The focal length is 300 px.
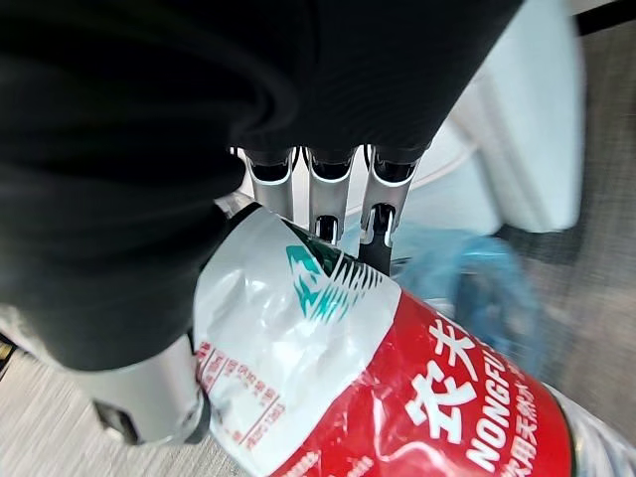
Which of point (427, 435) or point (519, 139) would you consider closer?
point (427, 435)

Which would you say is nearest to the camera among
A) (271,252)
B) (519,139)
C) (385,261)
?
(271,252)

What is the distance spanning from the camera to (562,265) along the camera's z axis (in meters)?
0.487

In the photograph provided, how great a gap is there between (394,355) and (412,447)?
0.069ft

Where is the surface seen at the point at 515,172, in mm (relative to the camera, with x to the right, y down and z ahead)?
(219, -83, 317)

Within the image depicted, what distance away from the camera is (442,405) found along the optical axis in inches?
2.96

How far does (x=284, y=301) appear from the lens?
0.079 metres

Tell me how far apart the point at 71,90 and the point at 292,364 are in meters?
0.067

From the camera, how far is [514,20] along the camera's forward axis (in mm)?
268

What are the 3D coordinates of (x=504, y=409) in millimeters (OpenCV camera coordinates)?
(51, 42, 78)

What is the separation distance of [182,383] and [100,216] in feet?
0.145

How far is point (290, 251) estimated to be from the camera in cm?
8.5

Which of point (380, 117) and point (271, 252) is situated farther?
point (271, 252)

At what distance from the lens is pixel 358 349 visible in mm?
78

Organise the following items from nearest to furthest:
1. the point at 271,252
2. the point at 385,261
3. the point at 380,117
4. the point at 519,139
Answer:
the point at 380,117
the point at 271,252
the point at 385,261
the point at 519,139

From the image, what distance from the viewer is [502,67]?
27.2 cm

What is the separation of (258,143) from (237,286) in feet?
0.118

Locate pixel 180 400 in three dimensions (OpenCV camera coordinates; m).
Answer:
(-0.030, 0.036, 0.072)

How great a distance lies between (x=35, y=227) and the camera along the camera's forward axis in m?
0.044

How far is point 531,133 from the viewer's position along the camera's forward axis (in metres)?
0.317

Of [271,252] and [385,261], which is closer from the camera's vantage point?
[271,252]

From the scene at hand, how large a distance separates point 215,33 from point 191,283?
45mm
